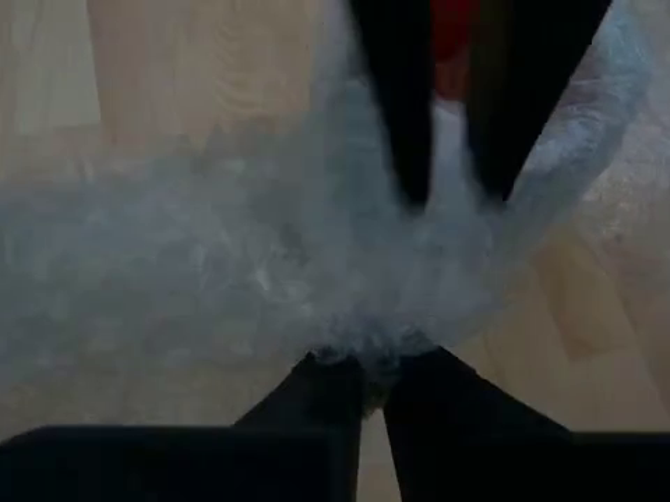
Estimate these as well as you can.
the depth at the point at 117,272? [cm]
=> 22.8 cm.
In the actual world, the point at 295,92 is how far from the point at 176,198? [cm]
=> 9.5 cm.
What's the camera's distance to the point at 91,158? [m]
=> 0.245 m.
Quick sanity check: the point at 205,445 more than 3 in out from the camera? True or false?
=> False.
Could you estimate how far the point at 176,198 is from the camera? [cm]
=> 24.3 cm.
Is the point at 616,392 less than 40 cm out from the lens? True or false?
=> True.
